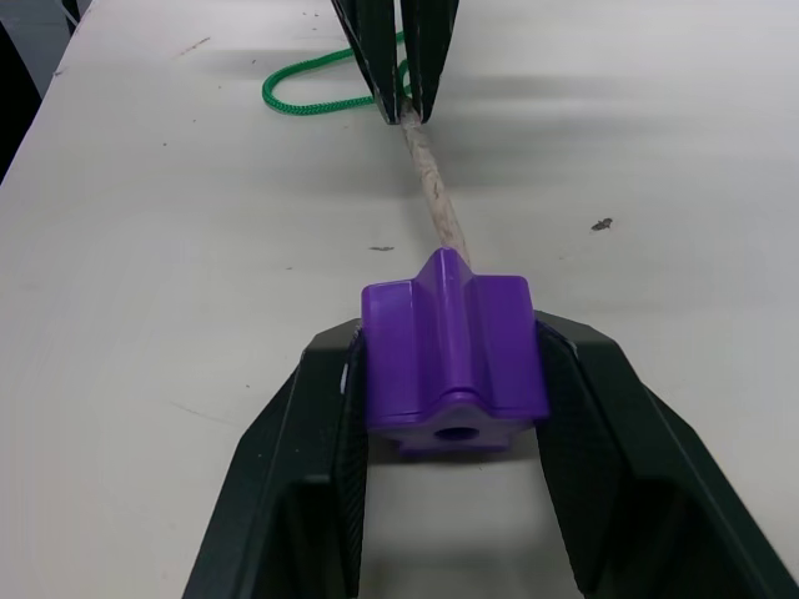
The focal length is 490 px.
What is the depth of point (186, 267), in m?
0.114
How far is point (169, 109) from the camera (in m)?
0.146
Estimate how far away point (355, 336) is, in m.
0.083
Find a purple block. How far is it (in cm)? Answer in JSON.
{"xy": [453, 365], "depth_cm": 7.3}
